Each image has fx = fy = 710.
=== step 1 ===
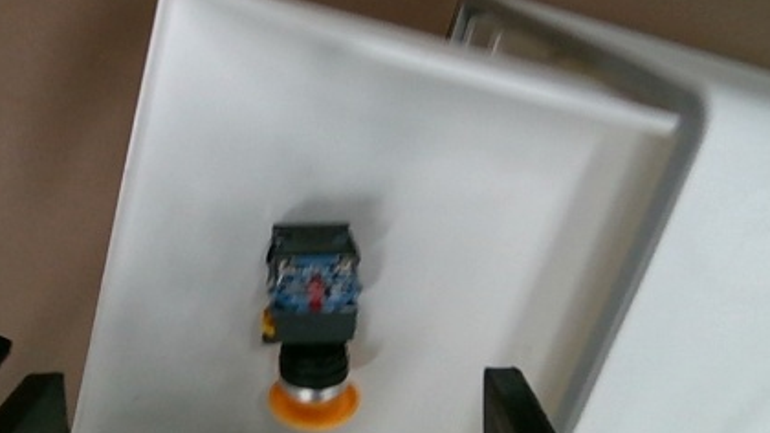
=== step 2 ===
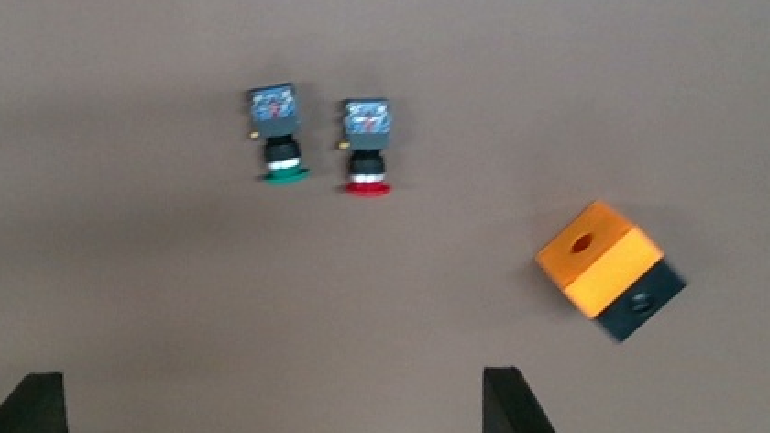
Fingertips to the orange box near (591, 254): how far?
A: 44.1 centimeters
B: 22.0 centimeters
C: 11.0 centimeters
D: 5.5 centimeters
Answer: A
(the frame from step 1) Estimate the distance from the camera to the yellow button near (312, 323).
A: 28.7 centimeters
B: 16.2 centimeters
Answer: A
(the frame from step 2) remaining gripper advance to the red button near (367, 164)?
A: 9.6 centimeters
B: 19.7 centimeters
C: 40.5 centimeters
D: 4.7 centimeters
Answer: C
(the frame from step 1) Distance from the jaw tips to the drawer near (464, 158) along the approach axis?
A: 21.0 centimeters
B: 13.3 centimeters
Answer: B
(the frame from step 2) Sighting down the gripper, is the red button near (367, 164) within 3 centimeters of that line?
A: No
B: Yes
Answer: A
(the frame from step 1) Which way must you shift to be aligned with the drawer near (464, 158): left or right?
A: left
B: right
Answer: B
